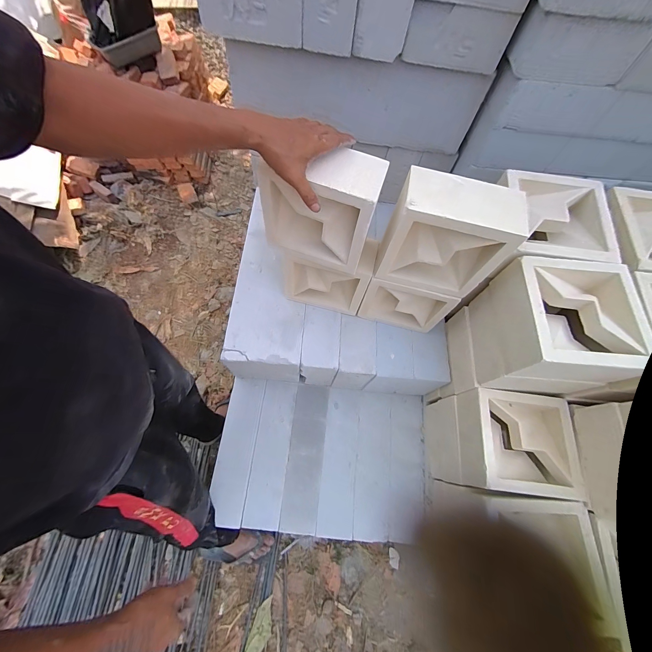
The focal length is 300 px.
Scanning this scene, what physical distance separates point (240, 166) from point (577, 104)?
155.8cm

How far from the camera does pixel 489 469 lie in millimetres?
574

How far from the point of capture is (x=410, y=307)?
707 millimetres

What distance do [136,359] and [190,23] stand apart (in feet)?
8.43

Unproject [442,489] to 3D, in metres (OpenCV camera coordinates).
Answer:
(0.313, 0.437, 0.800)

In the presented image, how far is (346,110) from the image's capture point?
2.421ft

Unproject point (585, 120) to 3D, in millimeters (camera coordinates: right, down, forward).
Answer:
(543, -429, 625)

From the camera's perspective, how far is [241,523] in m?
0.77

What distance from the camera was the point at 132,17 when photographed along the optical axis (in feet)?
3.94

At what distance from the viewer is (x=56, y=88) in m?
0.29

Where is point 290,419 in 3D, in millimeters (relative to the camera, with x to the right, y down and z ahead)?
(-105, 274, 874)

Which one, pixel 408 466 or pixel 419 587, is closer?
pixel 408 466

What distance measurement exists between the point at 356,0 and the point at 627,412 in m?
0.86

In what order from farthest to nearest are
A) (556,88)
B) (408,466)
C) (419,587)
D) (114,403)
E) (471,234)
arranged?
(419,587) → (408,466) → (556,88) → (471,234) → (114,403)

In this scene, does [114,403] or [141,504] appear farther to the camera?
[141,504]

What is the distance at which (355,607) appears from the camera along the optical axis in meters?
1.00

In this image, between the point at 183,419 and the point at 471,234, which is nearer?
the point at 471,234

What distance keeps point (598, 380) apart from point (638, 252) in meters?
0.24

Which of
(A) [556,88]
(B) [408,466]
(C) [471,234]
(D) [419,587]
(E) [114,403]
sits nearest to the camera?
(E) [114,403]

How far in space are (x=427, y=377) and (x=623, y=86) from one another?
2.249ft

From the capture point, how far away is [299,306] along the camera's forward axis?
0.80 m

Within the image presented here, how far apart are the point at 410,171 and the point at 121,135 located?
407 millimetres

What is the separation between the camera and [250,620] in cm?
98.0
